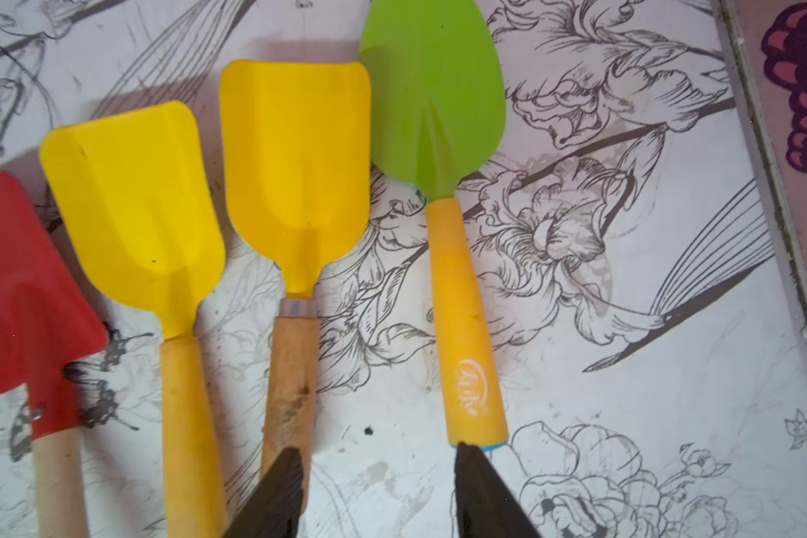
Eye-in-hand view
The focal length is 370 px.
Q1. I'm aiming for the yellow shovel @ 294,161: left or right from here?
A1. left

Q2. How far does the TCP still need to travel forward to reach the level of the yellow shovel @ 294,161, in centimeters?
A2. roughly 11.8 cm

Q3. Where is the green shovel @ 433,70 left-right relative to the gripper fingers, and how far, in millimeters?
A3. 24 mm right

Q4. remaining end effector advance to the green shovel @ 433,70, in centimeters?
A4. roughly 13.5 cm

